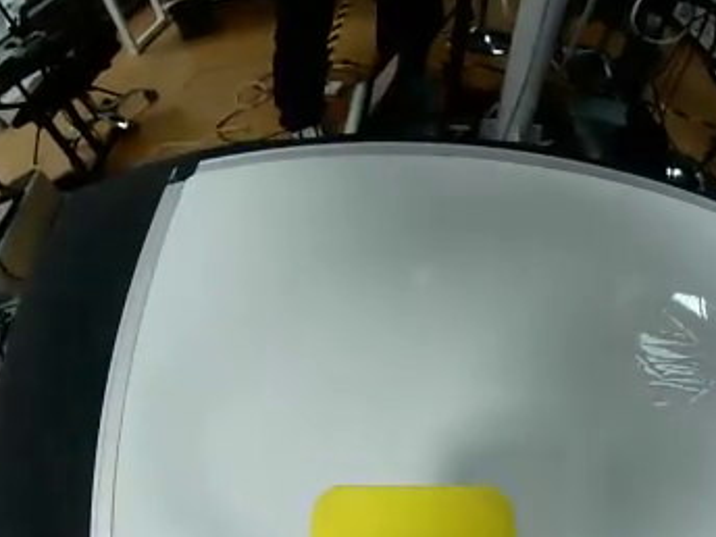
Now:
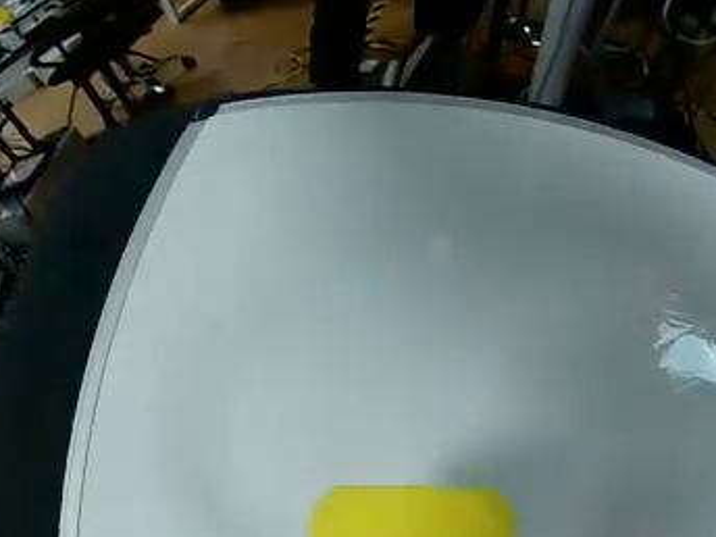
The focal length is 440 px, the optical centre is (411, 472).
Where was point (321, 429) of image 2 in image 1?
hidden
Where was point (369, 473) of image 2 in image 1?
out of view
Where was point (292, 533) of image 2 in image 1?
out of view
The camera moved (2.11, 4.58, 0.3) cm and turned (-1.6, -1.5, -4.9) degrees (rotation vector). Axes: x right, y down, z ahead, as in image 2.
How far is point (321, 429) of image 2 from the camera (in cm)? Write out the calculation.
Match in image 1: hidden, so can't triangulate
Depth ≈ 20.8 cm
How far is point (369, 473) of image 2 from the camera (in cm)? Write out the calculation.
Match in image 1: out of view, so can't triangulate
Depth ≈ 20.6 cm
